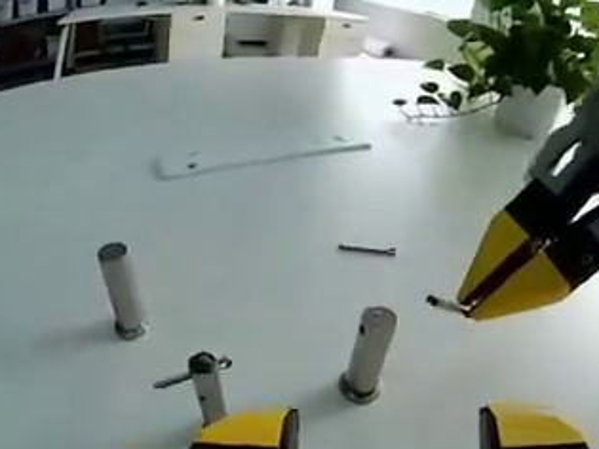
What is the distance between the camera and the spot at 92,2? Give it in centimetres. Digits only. 389.9
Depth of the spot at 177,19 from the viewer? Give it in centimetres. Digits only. 249.7
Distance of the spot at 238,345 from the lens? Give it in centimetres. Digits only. 26.1
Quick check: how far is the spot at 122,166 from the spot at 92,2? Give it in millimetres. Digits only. 4933
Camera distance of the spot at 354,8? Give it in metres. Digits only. 3.888
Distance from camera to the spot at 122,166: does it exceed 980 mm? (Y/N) N
